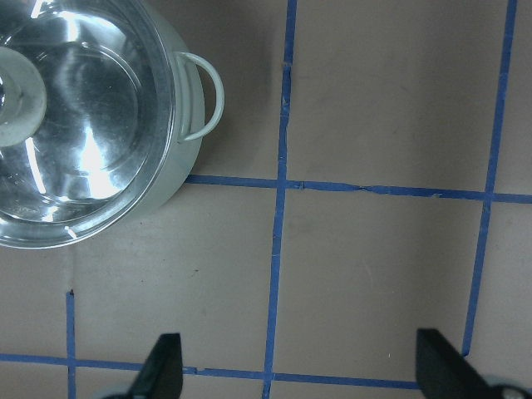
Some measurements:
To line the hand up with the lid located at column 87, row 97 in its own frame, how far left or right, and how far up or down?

left: 7.8 in / up: 5.3 in

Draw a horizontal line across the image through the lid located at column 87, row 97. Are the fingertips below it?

yes

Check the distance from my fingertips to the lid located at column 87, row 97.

13.6 in

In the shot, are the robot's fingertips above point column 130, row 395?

yes

